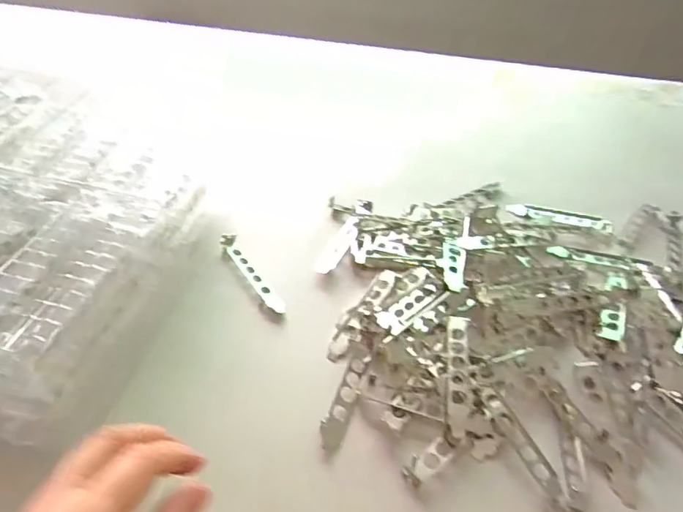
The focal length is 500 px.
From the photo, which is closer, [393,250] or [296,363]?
[296,363]

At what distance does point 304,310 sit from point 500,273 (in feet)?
0.685

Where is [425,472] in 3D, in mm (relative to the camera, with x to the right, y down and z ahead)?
(66, 170, 395)

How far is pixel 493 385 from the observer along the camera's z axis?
449 mm

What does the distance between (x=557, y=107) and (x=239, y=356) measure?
71.6cm

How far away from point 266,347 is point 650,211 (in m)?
0.503

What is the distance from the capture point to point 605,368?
47.1 centimetres

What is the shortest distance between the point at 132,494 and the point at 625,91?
0.912 meters

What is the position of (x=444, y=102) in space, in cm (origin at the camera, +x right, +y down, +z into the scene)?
(20.0, -29.9, 97.1)

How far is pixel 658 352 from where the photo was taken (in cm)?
47.3

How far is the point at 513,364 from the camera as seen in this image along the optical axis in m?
0.454

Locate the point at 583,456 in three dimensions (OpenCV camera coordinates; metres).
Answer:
(0.200, 0.165, 0.413)

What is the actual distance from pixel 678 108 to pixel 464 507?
76.2 cm

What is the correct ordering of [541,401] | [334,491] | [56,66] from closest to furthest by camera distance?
1. [334,491]
2. [541,401]
3. [56,66]

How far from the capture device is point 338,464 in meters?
0.410

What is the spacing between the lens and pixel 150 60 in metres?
1.013

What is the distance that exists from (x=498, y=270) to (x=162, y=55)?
838mm

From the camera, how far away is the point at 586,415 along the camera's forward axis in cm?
44.1

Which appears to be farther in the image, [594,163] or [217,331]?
[594,163]

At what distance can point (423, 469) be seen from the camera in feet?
1.300

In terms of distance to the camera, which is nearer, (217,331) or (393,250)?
(217,331)

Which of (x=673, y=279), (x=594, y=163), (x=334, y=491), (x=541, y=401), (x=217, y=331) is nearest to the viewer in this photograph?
(x=334, y=491)

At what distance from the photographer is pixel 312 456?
1.358 feet
